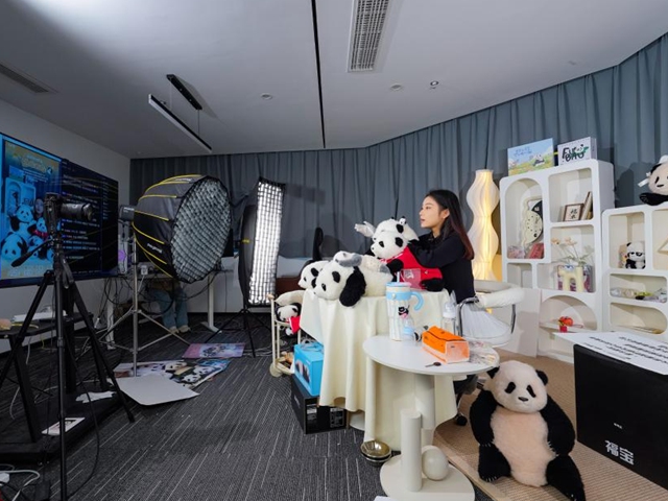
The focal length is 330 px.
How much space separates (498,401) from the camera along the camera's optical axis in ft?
4.20

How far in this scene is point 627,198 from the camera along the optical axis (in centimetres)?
243

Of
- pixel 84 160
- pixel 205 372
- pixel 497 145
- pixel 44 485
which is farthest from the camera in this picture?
pixel 84 160

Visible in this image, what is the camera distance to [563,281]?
2.63 meters

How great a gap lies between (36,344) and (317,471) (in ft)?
11.5

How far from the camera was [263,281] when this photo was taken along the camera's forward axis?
3.10 meters

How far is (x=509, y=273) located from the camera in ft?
10.2

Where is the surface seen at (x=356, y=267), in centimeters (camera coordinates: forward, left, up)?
(162, -11, -8)

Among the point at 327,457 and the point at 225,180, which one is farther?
the point at 225,180

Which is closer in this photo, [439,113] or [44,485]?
[44,485]

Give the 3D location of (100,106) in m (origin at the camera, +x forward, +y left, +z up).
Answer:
(3.16, 2.20, 1.36)

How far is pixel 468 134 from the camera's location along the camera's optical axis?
3.47 metres

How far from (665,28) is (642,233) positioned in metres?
1.34

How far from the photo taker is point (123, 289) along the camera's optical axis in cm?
437

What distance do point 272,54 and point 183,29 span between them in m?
0.58

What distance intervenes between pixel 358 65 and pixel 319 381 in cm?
222

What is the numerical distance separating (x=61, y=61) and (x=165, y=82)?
666 millimetres

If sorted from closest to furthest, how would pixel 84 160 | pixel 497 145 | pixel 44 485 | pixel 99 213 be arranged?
pixel 44 485 → pixel 99 213 → pixel 497 145 → pixel 84 160

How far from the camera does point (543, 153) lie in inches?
110

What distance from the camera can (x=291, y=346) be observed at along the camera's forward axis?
316 cm

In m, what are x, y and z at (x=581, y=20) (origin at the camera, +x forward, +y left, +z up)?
(2.02, -1.54, 1.43)

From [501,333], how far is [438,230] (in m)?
0.65

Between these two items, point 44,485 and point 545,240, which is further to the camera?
point 545,240
